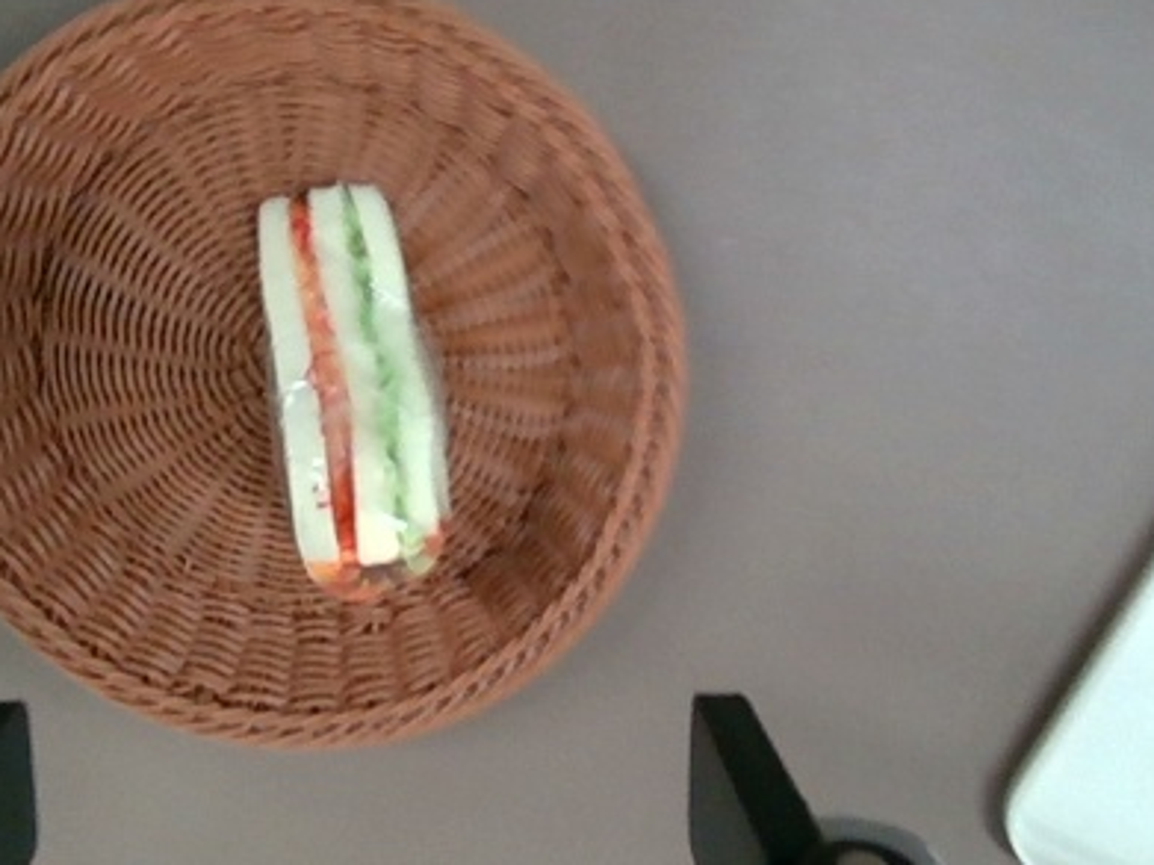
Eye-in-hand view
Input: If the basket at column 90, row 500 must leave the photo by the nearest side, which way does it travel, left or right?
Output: left
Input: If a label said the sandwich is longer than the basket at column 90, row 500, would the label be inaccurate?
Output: yes
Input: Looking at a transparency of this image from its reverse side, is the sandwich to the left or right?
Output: right
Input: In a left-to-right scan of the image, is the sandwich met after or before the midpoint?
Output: before
